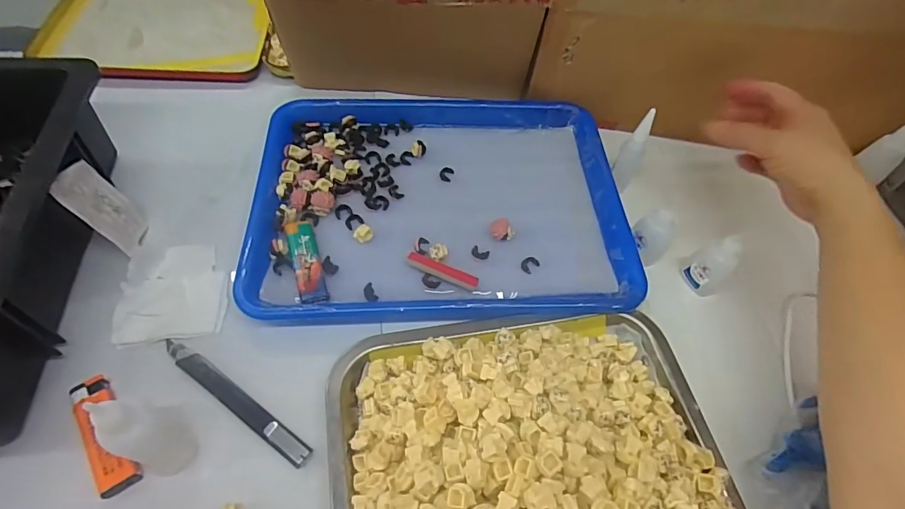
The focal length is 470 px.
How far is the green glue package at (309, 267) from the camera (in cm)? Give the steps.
Edges: (296, 221), (316, 303)
Real size across the line of sight ≈ 6.9 cm
Size in pixels = √((316 - 296)² + (303 - 221)²) = 84 px
Depth = focal length · real size / size in pixels = 470 · 6.9 / 84 = 38.6 cm
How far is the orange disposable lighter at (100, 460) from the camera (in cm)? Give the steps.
Edges: (83, 381), (123, 490)
Real size across the line of sight ≈ 7.7 cm
Size in pixels = √((123 - 83)² + (490 - 381)²) = 116 px
Depth = focal length · real size / size in pixels = 470 · 7.7 / 116 = 31.2 cm
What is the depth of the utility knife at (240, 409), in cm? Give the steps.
Edges: (166, 339), (306, 460)
Real size across the line of sight ≈ 13.2 cm
Size in pixels = √((306 - 166)² + (460 - 339)²) = 185 px
Depth = focal length · real size / size in pixels = 470 · 13.2 / 185 = 33.5 cm
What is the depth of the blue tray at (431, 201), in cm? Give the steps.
Edges: (237, 262), (644, 262)
Real size across the line of sight ≈ 38.0 cm
Size in pixels = 644 - 237 = 407 px
Depth = focal length · real size / size in pixels = 470 · 38.0 / 407 = 43.9 cm
